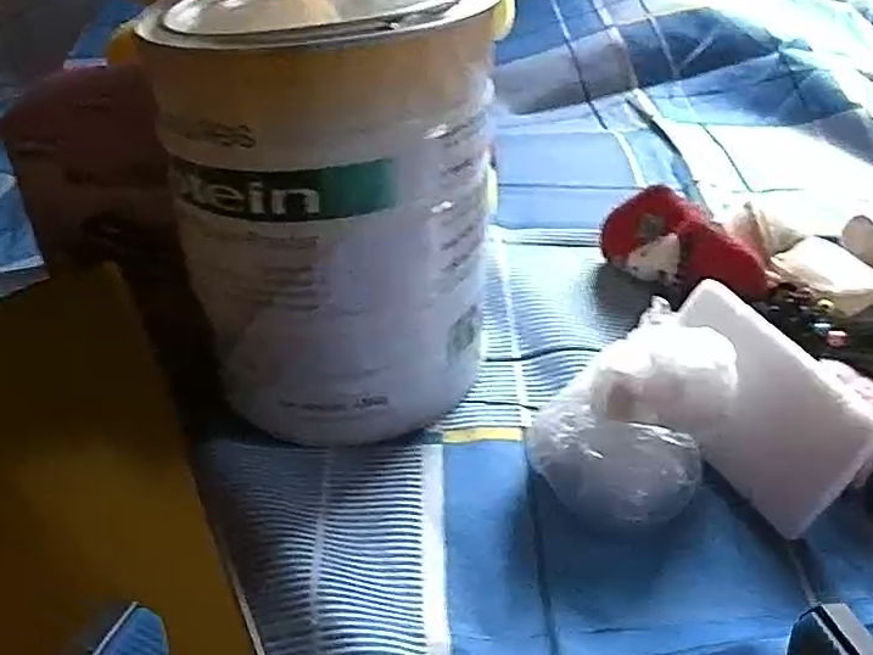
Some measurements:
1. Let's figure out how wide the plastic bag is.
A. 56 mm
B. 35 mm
A. 56 mm
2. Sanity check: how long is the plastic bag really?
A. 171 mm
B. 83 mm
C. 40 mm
B. 83 mm
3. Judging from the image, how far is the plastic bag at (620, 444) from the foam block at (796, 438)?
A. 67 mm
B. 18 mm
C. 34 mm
A. 67 mm
